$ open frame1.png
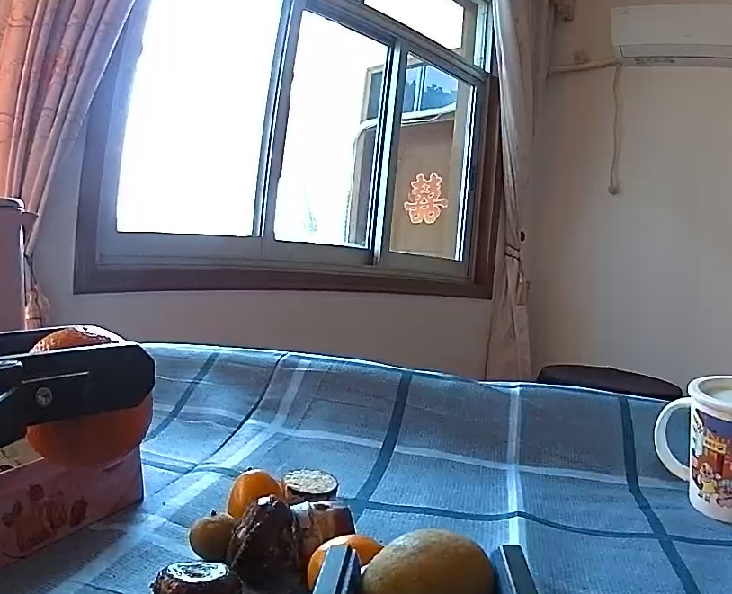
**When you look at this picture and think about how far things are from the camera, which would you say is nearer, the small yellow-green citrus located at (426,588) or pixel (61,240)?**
the small yellow-green citrus located at (426,588)

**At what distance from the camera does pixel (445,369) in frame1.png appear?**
around 2.32 m

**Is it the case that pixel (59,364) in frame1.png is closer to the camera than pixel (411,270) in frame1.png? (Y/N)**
Y

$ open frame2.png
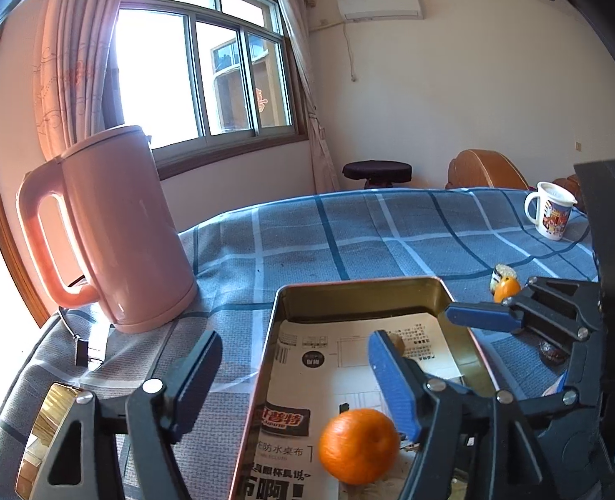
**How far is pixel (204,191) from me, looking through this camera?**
around 1.22 m

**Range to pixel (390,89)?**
around 1.98 m

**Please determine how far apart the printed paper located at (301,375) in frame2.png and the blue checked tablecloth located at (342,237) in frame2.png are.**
around 0.22 m

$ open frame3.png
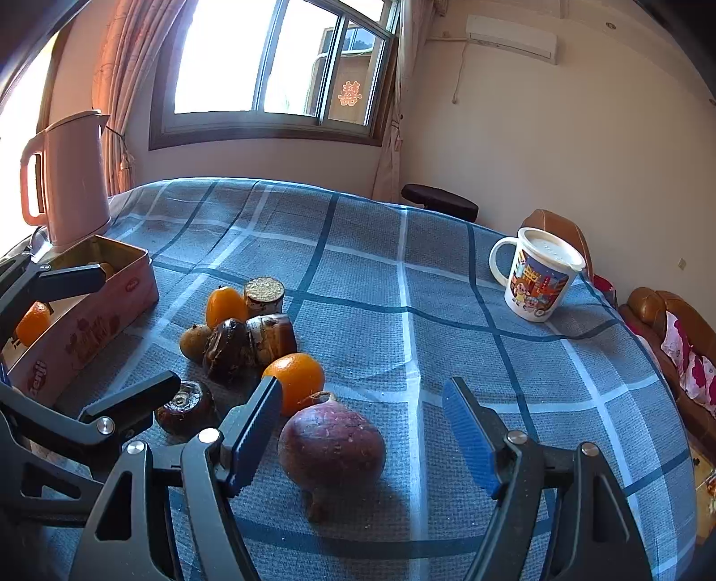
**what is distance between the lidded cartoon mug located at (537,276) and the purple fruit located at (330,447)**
around 0.29 m

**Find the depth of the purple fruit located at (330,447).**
around 0.10 m

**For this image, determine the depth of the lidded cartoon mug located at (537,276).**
around 0.27 m

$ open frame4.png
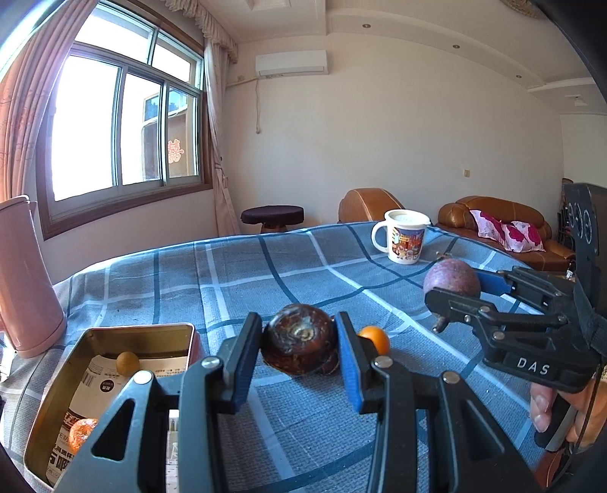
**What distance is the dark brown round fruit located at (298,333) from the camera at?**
around 0.11 m

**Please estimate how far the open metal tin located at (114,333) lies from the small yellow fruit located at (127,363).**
around 0.04 m

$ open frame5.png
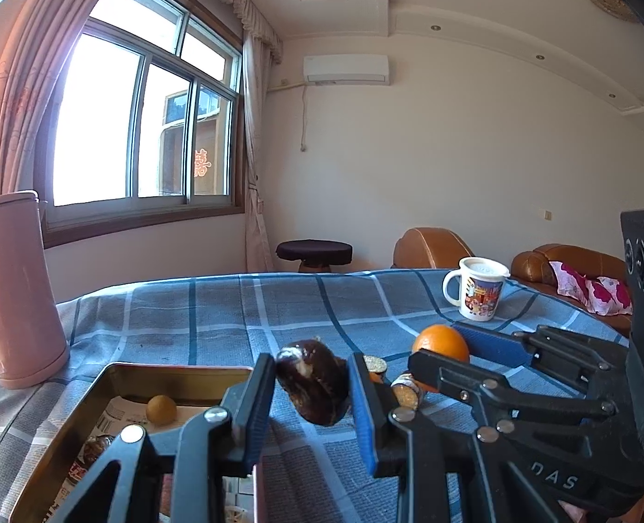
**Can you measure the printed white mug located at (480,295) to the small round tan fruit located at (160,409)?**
around 0.49 m

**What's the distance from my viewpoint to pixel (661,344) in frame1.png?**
around 2.22 m

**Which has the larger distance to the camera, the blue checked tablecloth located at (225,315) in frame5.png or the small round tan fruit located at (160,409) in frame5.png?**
the blue checked tablecloth

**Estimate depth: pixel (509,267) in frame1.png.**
around 2.49 m

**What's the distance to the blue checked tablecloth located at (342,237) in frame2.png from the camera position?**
around 0.36 m

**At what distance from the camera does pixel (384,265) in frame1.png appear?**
around 2.10 m

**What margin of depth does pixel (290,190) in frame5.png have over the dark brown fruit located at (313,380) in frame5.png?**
around 2.47 m

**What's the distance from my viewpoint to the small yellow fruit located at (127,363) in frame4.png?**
around 0.17 m

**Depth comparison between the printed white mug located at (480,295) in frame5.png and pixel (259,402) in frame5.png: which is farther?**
the printed white mug located at (480,295) in frame5.png

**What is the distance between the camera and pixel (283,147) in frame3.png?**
around 1.33 m

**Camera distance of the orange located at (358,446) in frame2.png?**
around 0.10 m

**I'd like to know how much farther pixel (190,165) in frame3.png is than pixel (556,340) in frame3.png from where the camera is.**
around 0.67 m

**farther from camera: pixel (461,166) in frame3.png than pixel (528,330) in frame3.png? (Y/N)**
Y

